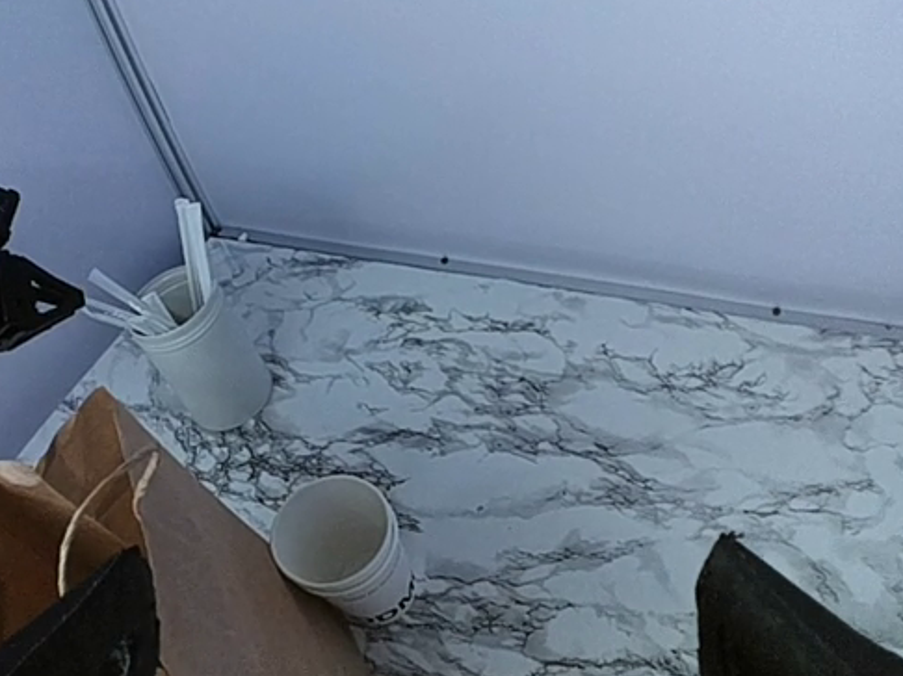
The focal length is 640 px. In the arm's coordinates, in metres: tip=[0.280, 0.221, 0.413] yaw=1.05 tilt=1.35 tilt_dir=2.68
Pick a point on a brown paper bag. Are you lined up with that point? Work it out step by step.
Brown paper bag: at (257, 649)
Spot straight below the gripper: below the picture
Offset right in the picture ≈ -0.125 m
Offset up in the picture ≈ 0.049 m
Picture right, in the arm's axes = (cos(yaw), sin(yaw)) = (cos(1.05), sin(1.05)) = (0.498, 0.867)
Picture up, in the arm's axes = (-sin(yaw), cos(yaw)) = (-0.867, 0.498)
Move = offset right × picture right + offset up × picture up = -0.125 × (0.498, 0.867) + 0.049 × (-0.867, 0.498) = (-0.105, -0.084) m
New position = tip + move = (0.280, 0.221) + (-0.105, -0.084) = (0.175, 0.137) m
Distance to move = √((-0.105)² + (-0.084)²) = 0.134 m
Lined up (within 0.02 m)? 0.134 ≥ 0.02, so no
